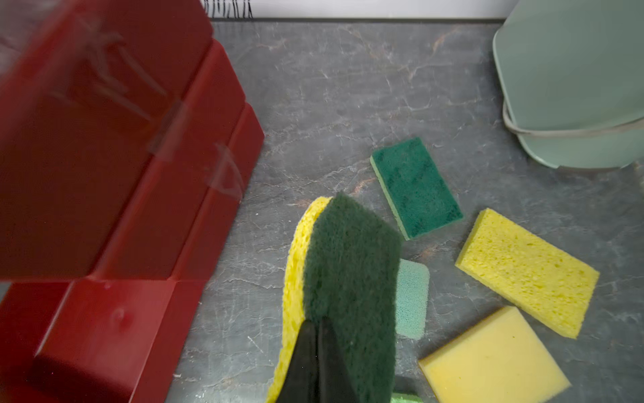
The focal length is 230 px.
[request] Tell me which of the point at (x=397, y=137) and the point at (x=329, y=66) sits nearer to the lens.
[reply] the point at (x=397, y=137)
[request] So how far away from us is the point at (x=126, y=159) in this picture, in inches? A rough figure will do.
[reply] 6 inches
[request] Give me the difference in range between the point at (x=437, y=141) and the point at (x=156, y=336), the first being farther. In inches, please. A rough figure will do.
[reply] 4 inches
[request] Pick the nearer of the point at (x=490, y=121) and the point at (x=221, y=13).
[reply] the point at (x=490, y=121)
